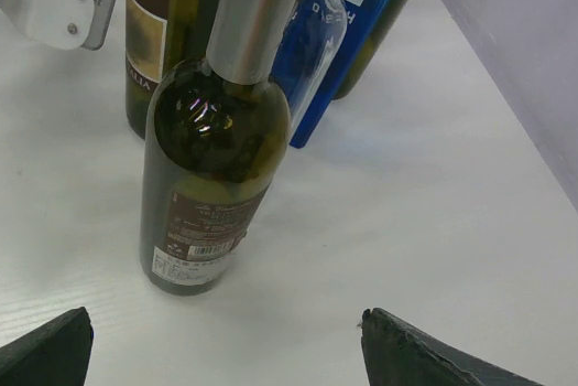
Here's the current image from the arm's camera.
1. In normalised coordinates running from -1 at the left edge to +1 at the right edge, is the dark green wine bottle @ 168,22's horizontal coordinate negative or positive? Return JSON.
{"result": "negative"}
2. After exchanging the two side halves of this picture, would the left half contain the dark green wine bottle @ 168,22? Return JSON.
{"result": "no"}
